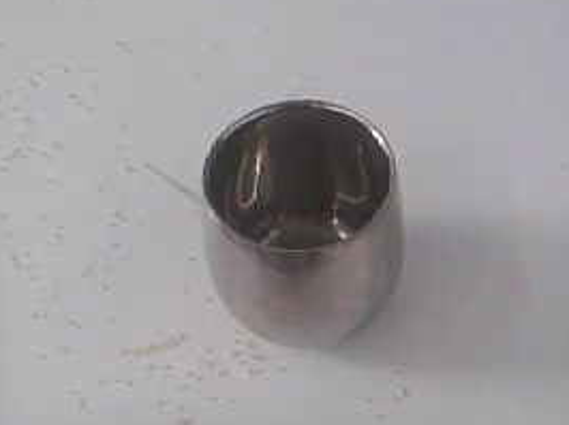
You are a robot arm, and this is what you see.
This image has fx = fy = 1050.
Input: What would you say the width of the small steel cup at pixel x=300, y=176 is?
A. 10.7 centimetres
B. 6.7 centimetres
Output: B
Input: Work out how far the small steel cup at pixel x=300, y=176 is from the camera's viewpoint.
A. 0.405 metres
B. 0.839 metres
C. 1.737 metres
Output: A
